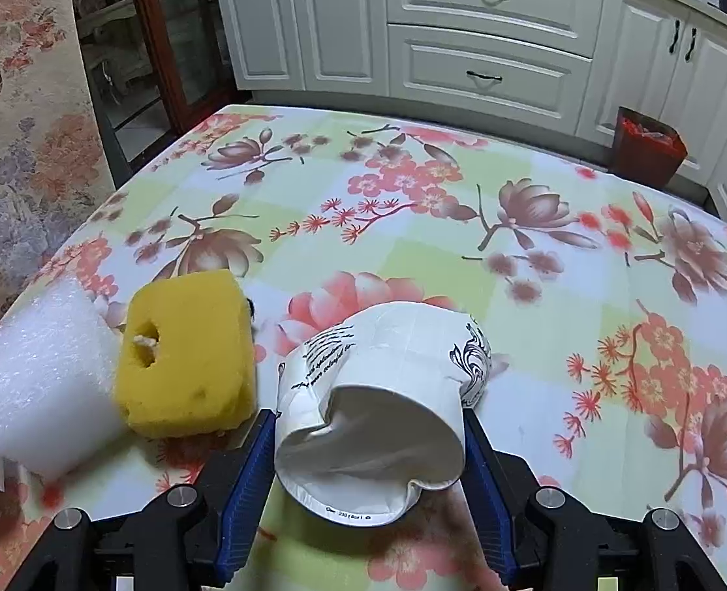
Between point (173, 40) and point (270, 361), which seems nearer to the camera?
point (270, 361)

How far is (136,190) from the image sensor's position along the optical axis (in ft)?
0.896

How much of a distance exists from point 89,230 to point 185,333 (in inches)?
7.19

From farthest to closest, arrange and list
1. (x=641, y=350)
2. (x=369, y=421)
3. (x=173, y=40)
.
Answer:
(x=173, y=40), (x=641, y=350), (x=369, y=421)

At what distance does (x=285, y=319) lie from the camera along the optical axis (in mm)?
184

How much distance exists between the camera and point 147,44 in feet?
4.302

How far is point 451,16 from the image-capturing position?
111.8 cm

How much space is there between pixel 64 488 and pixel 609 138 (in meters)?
1.623

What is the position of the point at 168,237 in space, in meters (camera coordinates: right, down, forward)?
(-0.122, -0.038, 0.231)

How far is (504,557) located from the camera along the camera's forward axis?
6.0cm

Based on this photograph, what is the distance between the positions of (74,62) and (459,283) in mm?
568

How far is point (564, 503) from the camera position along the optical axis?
6.6cm

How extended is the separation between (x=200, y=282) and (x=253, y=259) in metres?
0.054

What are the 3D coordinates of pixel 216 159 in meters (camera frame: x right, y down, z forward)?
(-0.114, -0.107, 0.286)

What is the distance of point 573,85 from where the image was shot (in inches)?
44.00

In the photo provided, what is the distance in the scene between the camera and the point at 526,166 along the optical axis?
0.836 ft

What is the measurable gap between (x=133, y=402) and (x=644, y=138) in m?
1.370

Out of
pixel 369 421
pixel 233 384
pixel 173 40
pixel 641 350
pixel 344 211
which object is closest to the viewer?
pixel 369 421

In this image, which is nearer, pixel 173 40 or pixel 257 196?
pixel 257 196

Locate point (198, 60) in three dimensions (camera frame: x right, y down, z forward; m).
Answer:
(-0.808, -1.171, 1.625)

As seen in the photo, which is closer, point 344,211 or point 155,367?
point 155,367

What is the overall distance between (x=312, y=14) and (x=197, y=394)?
162.0 centimetres

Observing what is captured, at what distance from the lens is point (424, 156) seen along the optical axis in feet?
0.868
